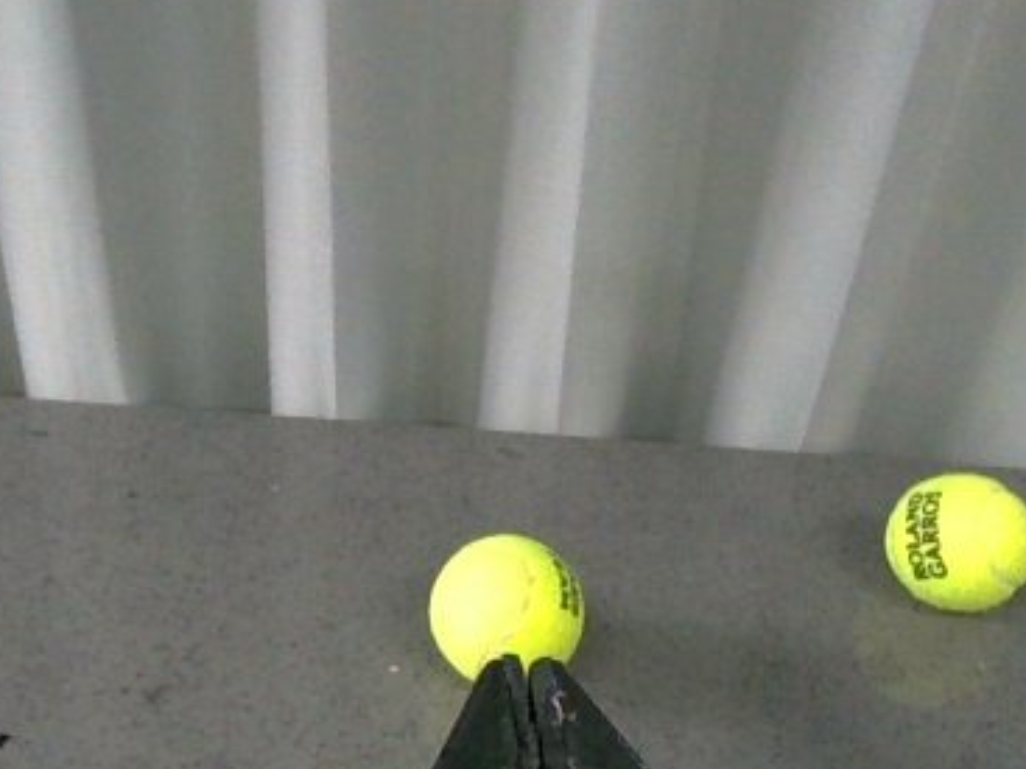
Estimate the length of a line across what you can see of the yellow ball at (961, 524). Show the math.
Real size ≈ 6.8 cm
Opposite edges: (961, 473), (961, 611)
Apparent size = 611 − 473 = 138 px
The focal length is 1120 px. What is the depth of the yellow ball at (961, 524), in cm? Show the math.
Depth = focal length × real size / apparent size = 1120 × 6.8 / 138 = 55.2 cm
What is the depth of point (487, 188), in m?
0.631
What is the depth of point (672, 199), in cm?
62.6
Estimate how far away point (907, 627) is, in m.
0.559
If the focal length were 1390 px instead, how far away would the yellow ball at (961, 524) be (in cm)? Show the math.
Depth = focal length × real size / apparent size = 1390 × 6.8 / 138 = 68.5 cm
